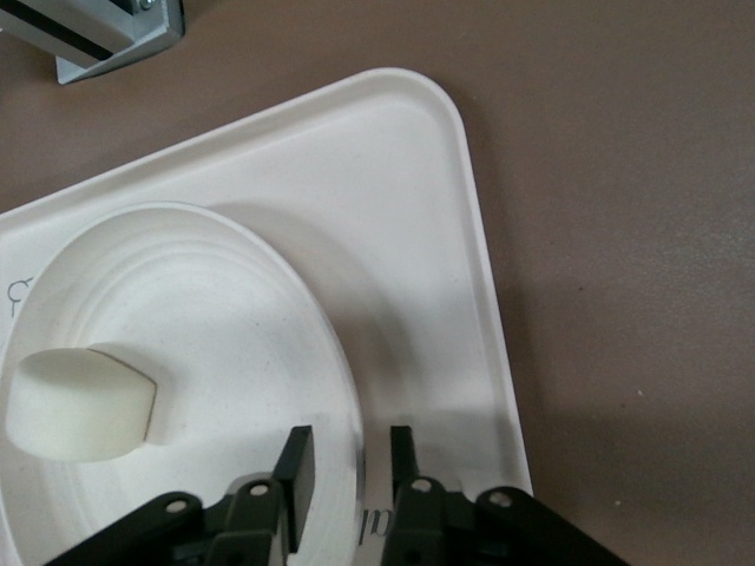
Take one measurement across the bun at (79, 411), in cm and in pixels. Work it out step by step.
Real size ≈ 4.9 cm
Edge pixels: (71, 461), (89, 349)
Size in pixels = √((89 - 71)² + (461 - 349)²) = 113 px
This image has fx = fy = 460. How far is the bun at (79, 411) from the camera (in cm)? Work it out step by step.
Depth = focal length × real size / size in pixels = 460 × 4.9 / 113 = 19.9 cm
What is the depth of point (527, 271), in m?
0.162
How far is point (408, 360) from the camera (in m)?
0.174
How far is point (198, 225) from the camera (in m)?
0.190
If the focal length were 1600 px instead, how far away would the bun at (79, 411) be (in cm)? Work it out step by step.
Depth = focal length × real size / size in pixels = 1600 × 4.9 / 113 = 69.4 cm
